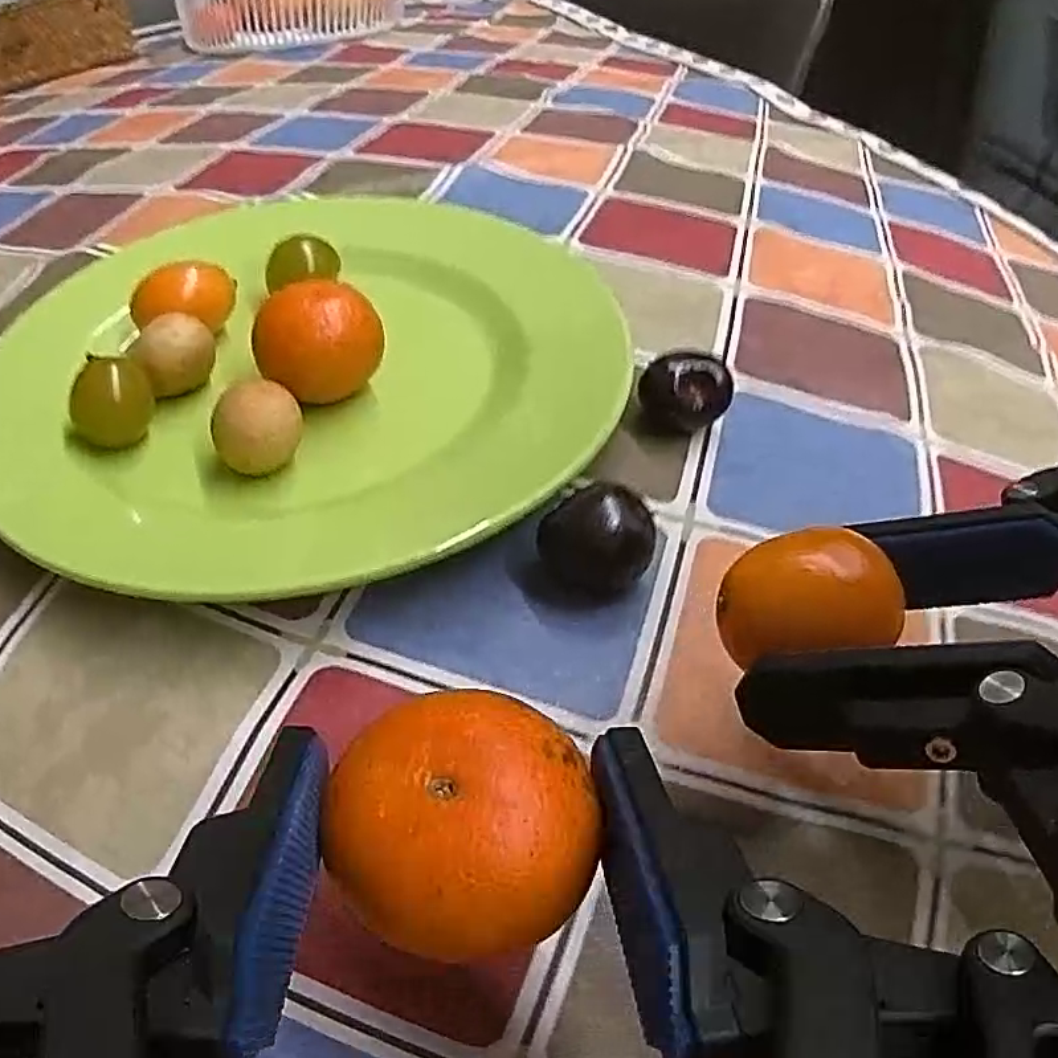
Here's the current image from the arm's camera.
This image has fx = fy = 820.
the orange near (464, 809) width estimate - 0.038 meters
nearer item, the wicker box near (37, 39) vs the green plate near (501, 391) - The green plate
